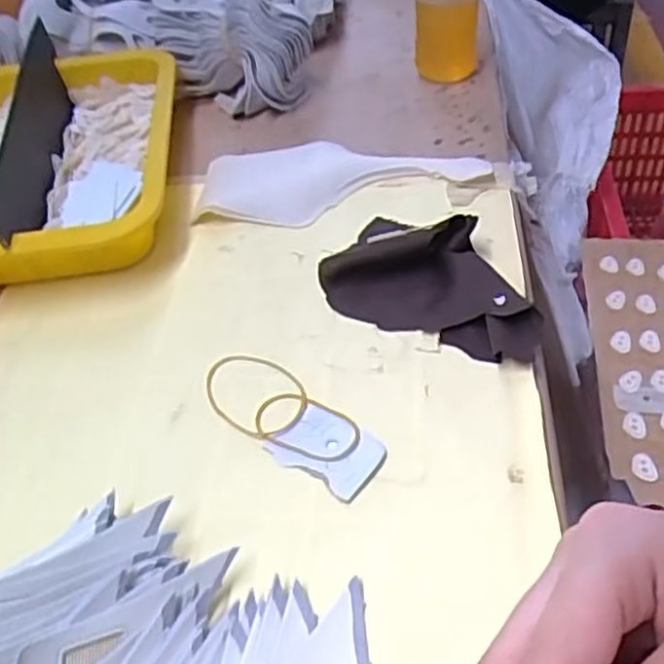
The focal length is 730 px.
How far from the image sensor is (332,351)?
0.39 metres

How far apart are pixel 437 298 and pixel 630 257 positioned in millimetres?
408

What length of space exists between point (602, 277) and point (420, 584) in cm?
50.3

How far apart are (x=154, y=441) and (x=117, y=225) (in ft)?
0.44

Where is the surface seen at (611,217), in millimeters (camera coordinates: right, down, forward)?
(426, -174, 1088)

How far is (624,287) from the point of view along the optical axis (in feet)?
2.29

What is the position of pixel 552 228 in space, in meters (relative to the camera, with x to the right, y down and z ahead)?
(0.237, -0.111, 0.771)

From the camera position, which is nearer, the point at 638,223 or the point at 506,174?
the point at 506,174

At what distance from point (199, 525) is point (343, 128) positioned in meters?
0.36

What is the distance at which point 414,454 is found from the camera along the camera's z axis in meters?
0.34

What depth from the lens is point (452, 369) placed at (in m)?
0.38

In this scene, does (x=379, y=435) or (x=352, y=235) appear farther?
(x=352, y=235)

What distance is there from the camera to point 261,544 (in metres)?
0.31

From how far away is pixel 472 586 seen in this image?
0.953 feet

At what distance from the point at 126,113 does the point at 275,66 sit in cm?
11.9

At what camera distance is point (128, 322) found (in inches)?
16.59

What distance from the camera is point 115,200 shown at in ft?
1.48

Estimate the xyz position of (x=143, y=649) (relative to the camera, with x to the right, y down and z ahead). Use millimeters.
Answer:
(-69, 117, 268)

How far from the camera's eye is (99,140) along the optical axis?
20.93 inches

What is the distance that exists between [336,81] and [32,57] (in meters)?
0.23

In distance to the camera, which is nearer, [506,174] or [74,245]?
[74,245]

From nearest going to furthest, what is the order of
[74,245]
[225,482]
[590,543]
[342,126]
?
1. [590,543]
2. [225,482]
3. [74,245]
4. [342,126]

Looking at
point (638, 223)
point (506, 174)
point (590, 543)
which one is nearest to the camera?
point (590, 543)
